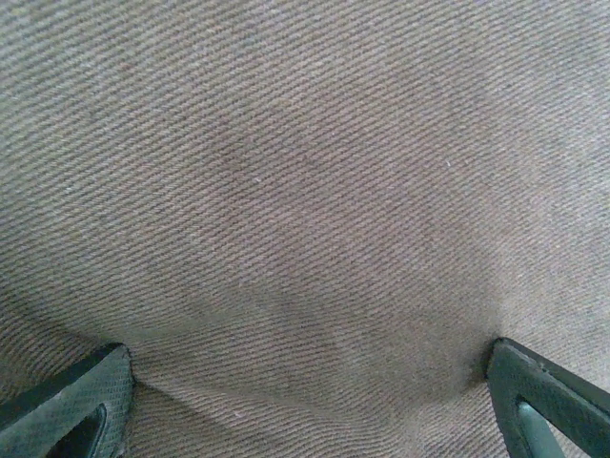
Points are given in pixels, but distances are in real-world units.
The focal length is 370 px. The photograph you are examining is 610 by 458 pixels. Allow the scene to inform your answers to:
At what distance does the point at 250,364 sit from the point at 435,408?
5.2cm

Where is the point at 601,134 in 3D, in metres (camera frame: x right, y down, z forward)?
(0.076, -0.025, 0.094)

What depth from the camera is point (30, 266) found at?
0.087 metres

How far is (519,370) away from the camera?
0.080 meters

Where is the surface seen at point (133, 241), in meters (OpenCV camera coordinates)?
(-0.040, 0.002, 0.088)

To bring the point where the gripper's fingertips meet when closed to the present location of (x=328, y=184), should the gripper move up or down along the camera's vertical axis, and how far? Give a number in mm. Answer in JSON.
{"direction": "up", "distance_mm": 45}

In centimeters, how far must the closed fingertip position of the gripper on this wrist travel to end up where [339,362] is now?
0.9

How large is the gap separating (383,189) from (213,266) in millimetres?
45

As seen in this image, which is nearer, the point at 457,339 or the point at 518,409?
the point at 518,409

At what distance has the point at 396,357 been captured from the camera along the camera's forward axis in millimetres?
100

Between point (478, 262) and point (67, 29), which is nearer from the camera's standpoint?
point (67, 29)

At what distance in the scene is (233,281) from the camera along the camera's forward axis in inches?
3.61

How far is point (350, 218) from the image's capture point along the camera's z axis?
93 millimetres

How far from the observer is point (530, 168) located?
0.310 ft

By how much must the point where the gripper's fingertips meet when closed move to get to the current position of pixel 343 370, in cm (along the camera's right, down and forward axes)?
(0.9, 0.4, 0.5)

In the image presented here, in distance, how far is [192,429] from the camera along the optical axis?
0.318ft

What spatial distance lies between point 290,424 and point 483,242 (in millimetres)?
71

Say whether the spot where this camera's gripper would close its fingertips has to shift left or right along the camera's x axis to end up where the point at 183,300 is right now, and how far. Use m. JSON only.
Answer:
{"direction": "left", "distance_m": 0.031}

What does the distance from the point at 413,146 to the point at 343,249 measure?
0.030 m

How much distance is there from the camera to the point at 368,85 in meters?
0.086

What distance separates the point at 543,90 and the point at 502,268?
46mm

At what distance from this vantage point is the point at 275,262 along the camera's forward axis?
92mm

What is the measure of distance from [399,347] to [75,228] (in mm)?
86

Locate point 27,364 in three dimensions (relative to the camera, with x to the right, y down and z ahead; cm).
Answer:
(-6.9, 3.3, 9.2)

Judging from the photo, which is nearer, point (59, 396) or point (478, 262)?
point (59, 396)
